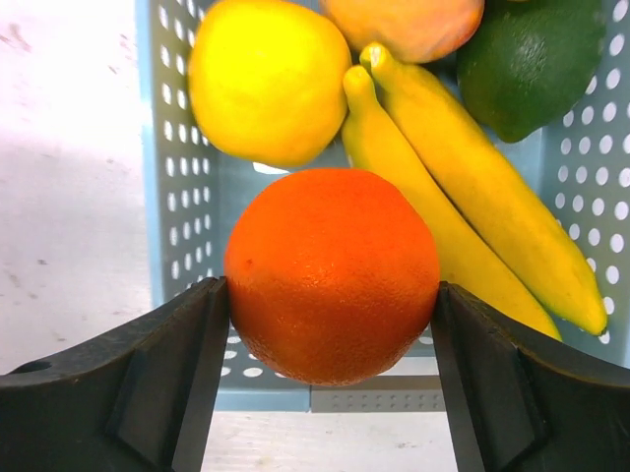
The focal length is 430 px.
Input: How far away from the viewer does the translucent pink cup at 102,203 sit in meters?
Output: I can't spot any translucent pink cup.
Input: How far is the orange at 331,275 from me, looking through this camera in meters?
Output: about 0.115 metres
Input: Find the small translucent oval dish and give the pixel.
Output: I can't find the small translucent oval dish in this picture.
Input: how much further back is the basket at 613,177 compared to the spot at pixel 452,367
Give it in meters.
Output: about 0.077 metres
